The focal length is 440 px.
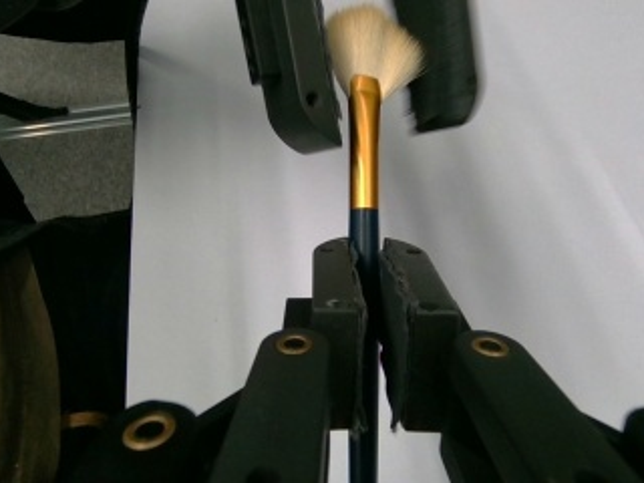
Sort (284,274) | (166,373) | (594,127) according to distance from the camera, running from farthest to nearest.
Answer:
(594,127)
(284,274)
(166,373)

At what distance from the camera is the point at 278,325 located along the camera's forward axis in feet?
0.724

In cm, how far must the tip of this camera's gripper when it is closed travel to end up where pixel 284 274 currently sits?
12.6

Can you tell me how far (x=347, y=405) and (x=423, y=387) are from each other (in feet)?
0.043

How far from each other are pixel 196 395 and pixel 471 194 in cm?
18.6

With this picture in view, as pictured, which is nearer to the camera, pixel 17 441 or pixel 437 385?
pixel 437 385

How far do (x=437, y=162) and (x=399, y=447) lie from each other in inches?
6.48

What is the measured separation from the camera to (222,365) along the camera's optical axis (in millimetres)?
212

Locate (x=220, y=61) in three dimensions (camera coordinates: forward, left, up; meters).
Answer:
(0.313, 0.073, 0.129)

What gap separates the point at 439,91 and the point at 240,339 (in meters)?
0.154

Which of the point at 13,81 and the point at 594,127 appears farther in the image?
the point at 13,81

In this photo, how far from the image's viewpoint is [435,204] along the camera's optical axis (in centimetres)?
25.6

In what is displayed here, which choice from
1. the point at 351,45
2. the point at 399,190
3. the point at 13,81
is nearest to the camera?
the point at 351,45

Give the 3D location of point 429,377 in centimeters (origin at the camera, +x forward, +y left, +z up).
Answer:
(7.0, -1.7, -2.2)

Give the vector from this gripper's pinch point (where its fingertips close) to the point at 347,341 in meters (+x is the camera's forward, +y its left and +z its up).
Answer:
(-0.041, 0.005, -0.010)

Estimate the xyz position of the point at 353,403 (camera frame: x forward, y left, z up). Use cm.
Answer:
(7.3, -0.5, -2.7)

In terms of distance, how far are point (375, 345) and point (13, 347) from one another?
0.300 m

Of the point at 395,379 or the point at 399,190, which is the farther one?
the point at 399,190

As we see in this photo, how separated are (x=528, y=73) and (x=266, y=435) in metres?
0.332

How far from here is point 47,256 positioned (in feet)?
1.122

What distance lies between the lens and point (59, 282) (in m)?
0.334

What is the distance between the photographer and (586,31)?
0.329 metres

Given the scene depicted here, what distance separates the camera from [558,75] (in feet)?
1.006

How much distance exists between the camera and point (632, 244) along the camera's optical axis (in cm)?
24.0

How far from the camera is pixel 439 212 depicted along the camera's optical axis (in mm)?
252

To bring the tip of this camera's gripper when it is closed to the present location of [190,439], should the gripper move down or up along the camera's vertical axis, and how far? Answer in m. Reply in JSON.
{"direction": "down", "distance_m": 0.017}

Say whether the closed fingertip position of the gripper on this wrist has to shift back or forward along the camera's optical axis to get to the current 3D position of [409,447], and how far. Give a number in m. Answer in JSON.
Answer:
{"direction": "forward", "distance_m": 0.081}
